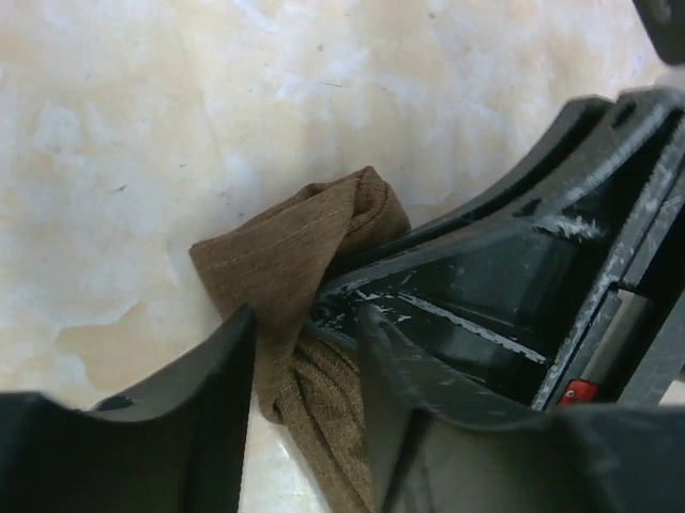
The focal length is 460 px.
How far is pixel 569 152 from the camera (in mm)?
155

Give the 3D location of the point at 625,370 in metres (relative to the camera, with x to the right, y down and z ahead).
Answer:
(0.078, 0.032, 0.133)

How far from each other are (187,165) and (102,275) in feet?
0.165

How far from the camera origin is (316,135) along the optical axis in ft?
0.634

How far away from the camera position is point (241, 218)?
17.8cm

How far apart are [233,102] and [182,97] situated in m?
0.020

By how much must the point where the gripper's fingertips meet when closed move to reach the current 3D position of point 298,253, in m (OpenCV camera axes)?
(-0.003, -0.020, 0.003)

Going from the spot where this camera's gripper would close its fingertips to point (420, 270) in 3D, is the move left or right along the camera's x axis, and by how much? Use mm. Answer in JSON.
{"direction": "right", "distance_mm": 35}

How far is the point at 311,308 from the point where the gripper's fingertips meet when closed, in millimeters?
5

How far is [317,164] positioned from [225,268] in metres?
0.065

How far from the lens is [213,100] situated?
174mm

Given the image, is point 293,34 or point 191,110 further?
point 293,34

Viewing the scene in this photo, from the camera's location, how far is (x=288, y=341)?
15.3 centimetres

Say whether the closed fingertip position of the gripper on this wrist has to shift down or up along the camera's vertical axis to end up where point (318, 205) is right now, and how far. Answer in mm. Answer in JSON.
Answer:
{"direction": "up", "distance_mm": 36}

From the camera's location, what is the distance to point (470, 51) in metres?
0.232

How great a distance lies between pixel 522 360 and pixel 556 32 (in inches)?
7.99

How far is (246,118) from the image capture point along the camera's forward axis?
0.591ft

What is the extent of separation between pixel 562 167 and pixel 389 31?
11.3 cm

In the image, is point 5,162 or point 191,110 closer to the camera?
point 5,162

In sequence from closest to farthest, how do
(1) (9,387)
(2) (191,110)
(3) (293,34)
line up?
(1) (9,387), (2) (191,110), (3) (293,34)

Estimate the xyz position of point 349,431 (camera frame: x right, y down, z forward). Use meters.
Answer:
(0.002, 0.063, 0.166)

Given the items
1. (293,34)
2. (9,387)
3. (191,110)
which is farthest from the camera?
(293,34)

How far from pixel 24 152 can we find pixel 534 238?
16.4 cm

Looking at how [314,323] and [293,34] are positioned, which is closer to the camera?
[314,323]

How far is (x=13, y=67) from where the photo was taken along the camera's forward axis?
145 mm

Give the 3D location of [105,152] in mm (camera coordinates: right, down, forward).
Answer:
(-84, -37, 156)

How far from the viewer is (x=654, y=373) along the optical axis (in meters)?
0.129
